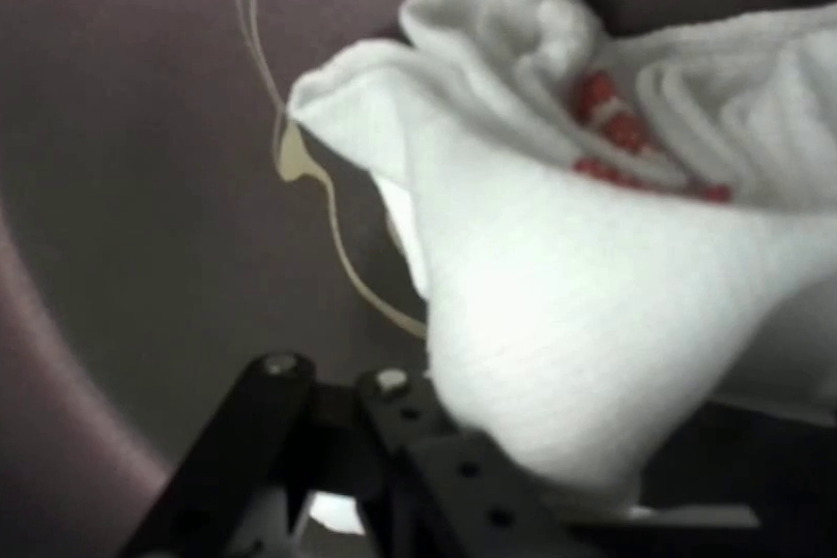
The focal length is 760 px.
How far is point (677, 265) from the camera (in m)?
0.11
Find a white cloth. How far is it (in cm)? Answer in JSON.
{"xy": [607, 288], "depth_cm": 11.0}
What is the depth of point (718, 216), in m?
0.11
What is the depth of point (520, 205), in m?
0.12
